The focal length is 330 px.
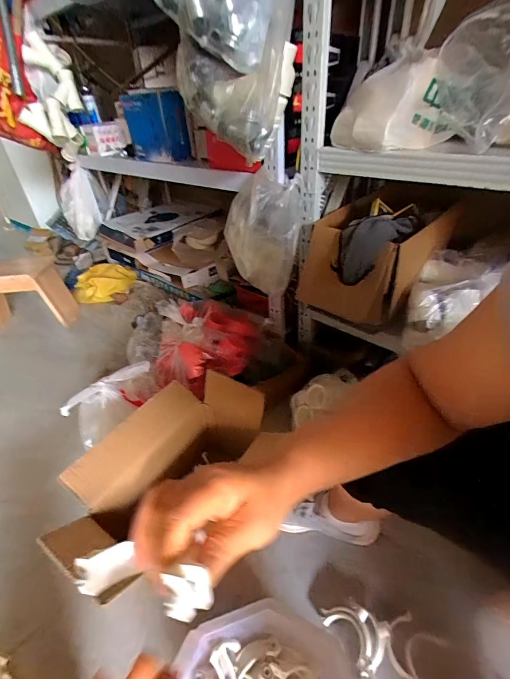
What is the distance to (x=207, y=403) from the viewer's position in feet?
2.634

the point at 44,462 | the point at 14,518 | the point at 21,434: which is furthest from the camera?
the point at 21,434

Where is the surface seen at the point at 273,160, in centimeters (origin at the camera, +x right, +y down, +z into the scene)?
(4.3, -43.0, 78.3)

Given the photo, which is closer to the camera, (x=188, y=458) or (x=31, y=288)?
(x=188, y=458)

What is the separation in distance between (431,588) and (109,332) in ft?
4.265

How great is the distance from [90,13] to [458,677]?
7.043ft

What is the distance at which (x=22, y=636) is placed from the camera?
2.064 ft

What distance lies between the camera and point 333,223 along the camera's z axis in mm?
907

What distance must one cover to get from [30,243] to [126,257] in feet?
3.591

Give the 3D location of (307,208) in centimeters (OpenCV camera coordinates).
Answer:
(14.1, -35.2, 87.8)

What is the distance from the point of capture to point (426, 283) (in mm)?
834

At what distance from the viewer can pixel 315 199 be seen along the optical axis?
86.6 centimetres

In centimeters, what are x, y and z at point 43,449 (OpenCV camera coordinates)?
(-61.5, 32.0, 95.2)

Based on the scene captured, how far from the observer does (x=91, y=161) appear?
55.29 inches

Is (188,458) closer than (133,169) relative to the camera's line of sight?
Yes

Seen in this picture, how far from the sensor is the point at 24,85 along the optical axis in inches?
49.26

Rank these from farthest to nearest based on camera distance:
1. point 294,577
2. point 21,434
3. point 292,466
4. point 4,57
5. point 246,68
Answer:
point 4,57 > point 21,434 > point 294,577 > point 246,68 > point 292,466

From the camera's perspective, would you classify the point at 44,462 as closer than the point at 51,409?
Yes

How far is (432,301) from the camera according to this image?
753 mm

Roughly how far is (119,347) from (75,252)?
4.111 ft

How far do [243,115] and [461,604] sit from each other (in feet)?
3.160

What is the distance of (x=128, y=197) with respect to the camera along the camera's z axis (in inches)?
73.40

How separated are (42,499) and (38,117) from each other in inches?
55.48
